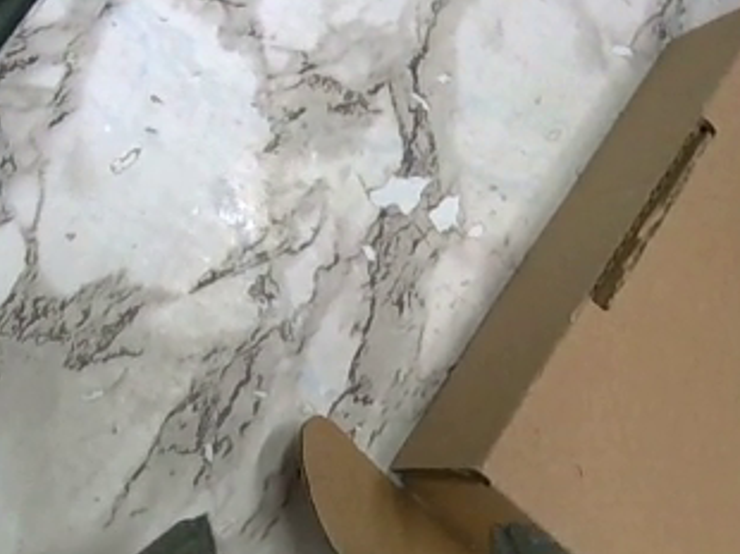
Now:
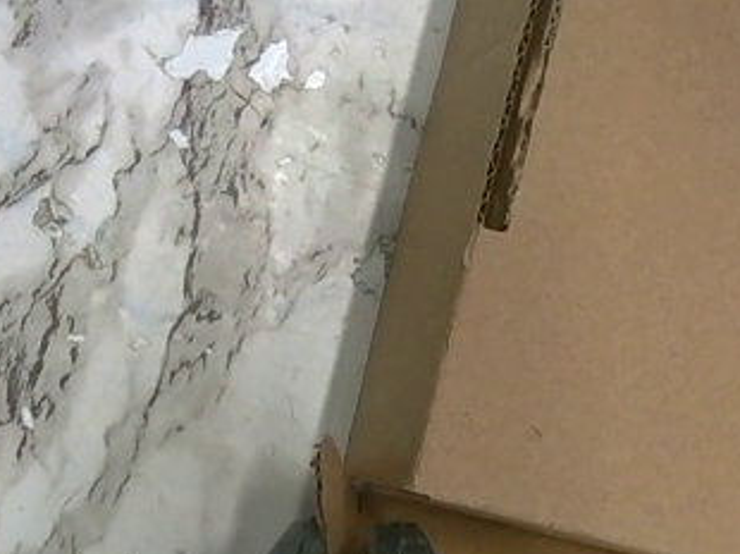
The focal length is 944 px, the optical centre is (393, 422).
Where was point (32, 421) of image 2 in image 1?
[212, 455]
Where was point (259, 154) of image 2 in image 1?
[424, 278]
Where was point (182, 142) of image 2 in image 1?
[371, 255]
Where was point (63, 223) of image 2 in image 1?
[271, 298]
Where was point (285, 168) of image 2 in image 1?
[441, 294]
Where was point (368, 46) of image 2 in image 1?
[516, 215]
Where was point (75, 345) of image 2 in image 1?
[258, 399]
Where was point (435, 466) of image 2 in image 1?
moved
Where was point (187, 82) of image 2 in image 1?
[383, 210]
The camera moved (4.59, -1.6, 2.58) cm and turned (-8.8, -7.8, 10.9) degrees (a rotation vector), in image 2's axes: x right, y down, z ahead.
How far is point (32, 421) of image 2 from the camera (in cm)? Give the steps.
Same point in image 1: (212, 455)
Lens distortion: small
Without the rotation = (212, 455) rotated by (8.8, 7.8, -10.9) degrees = (337, 332)
Parallax in x = 337 − 32 = 305 px
Pixels from centre = 337 − 393 = -56 px
Depth = (focal length × move right − pixels from centre × move ahead) / parallax = (944 × 4.59 − (-56) × 2.58) / 305 = (4332.96 − (-144.48)) / 305 = 4477.44 / 305 = 14.7 cm
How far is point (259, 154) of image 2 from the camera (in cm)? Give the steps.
Same point in image 1: (424, 278)
Lens distortion: small
Without the rotation = (424, 278) rotated by (8.8, 7.8, -10.9) degrees = (513, 107)
Parallax in x = 513 − 259 = 254 px
Pixels from centre = 513 − 393 = 120 px
Depth = (focal length × move right − pixels from centre × move ahead) / parallax = (944 × 4.59 − 120 × 2.58) / 254 = (4332.96 − 309.6) / 254 = 4023.36 / 254 = 15.8 cm
